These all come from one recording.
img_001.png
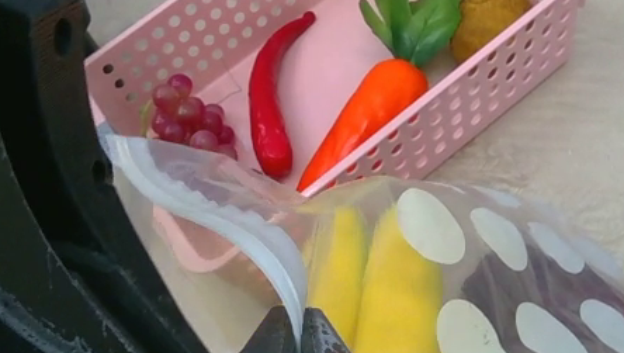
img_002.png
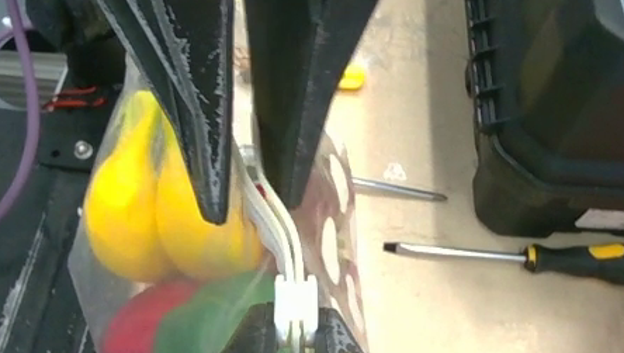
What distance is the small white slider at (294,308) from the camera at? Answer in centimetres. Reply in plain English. About 13.7cm.
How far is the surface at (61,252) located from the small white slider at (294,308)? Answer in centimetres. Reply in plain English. Best guess: 34.0cm.
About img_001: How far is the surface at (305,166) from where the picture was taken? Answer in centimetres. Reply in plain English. 42.6cm or so.
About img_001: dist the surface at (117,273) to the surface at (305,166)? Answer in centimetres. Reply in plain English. Around 30.2cm, point to point.
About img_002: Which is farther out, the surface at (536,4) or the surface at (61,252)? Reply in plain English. the surface at (61,252)
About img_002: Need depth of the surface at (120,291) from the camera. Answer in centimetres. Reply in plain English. The camera is 26.8cm from the surface at (120,291).
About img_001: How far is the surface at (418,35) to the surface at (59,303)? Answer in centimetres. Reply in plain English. That's roughly 34.4cm.
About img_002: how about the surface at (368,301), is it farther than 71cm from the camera no
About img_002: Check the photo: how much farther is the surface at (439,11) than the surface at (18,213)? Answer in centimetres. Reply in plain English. by 11.8cm
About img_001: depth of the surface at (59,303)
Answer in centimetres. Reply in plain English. It's about 11.1cm away.
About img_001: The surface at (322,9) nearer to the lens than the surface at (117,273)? no
